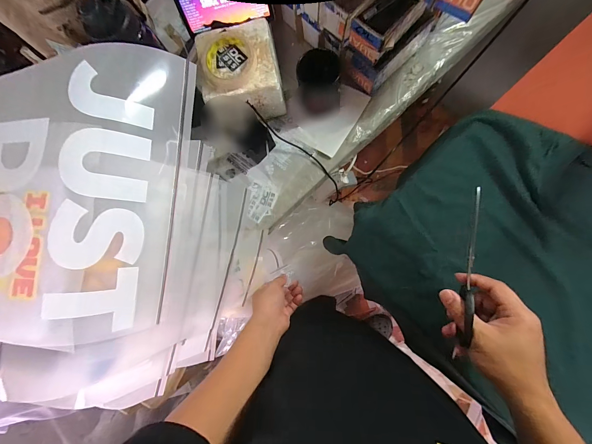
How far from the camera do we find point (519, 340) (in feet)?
0.94

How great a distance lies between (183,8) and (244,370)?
0.60m

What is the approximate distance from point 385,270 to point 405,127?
110.5cm

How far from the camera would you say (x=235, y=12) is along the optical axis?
0.50 metres

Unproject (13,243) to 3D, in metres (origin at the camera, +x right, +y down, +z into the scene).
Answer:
(-0.323, 0.024, 0.316)

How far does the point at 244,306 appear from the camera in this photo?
1.819ft

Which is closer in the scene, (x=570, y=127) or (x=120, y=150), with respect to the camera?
(x=120, y=150)

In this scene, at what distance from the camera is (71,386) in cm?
33.5

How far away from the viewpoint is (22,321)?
30.6 centimetres

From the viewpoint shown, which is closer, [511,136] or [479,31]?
[511,136]

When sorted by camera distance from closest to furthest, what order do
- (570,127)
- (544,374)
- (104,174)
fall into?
(544,374), (104,174), (570,127)

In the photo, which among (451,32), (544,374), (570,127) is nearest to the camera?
(544,374)

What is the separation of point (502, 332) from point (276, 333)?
299 millimetres

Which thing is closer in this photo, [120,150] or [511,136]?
[120,150]

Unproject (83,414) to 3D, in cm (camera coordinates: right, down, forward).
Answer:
(-108.3, 98.2, 141.2)

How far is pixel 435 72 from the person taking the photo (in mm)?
565

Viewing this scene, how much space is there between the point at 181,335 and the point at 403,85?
62.9 centimetres

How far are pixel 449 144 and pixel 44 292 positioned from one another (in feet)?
1.82

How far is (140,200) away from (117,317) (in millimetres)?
151

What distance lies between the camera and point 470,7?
38.1 centimetres

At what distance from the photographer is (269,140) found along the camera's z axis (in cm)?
54.9

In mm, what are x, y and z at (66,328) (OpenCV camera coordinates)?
(-260, 121, 313)

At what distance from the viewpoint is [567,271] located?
377 mm
